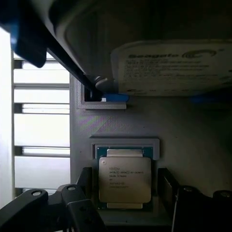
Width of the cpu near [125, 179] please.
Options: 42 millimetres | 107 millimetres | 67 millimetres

42 millimetres

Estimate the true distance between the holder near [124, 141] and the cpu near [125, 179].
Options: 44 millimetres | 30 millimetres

30 millimetres

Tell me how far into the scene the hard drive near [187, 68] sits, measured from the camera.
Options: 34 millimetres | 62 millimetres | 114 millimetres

62 millimetres

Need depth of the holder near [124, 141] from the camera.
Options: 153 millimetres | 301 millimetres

153 millimetres

